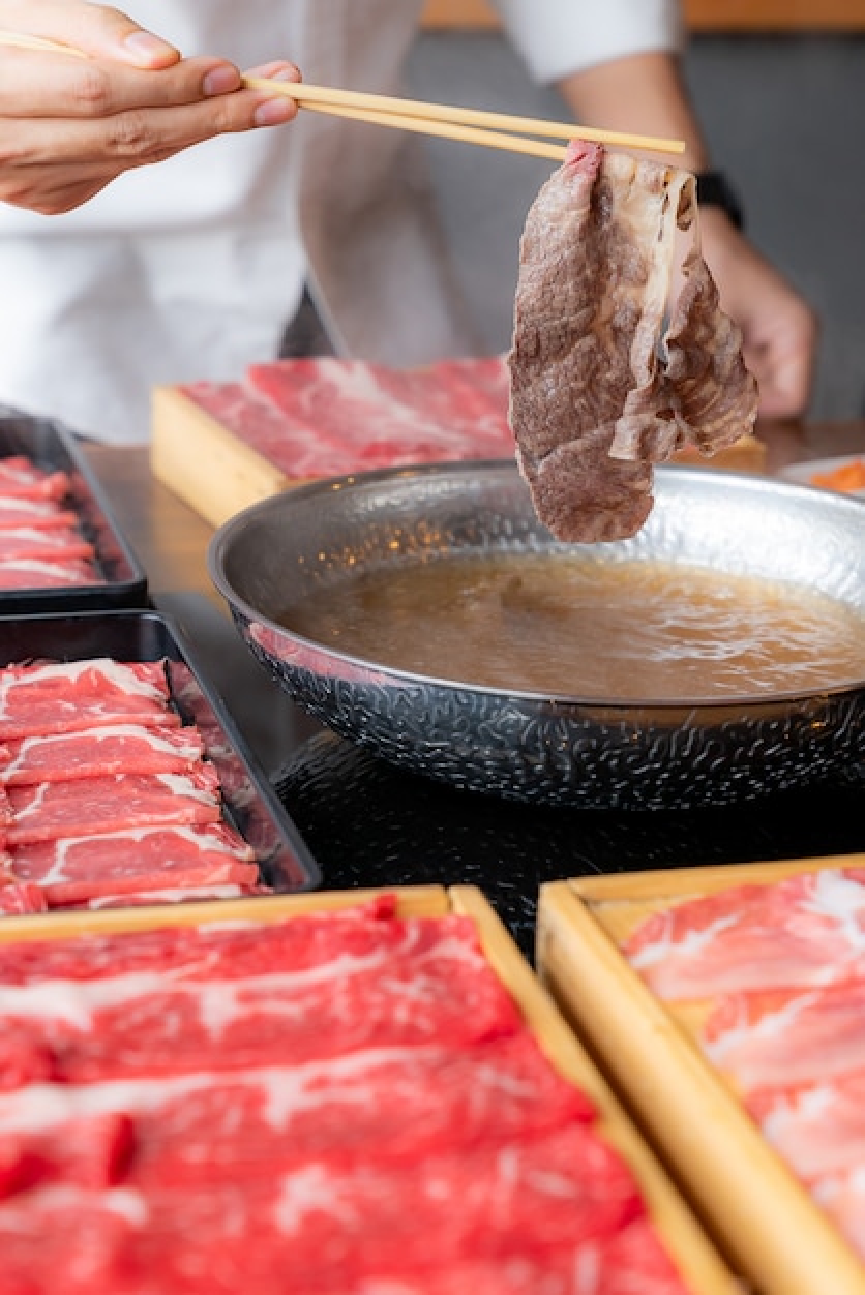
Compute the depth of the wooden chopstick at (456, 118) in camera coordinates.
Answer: 87.0 cm
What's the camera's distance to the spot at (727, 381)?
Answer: 91.5 cm
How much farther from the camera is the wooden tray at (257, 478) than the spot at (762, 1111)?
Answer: 41.3 cm
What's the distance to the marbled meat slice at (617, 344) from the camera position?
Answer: 90.3 cm
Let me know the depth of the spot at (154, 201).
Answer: 134.8 cm
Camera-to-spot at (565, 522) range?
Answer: 92.6 cm
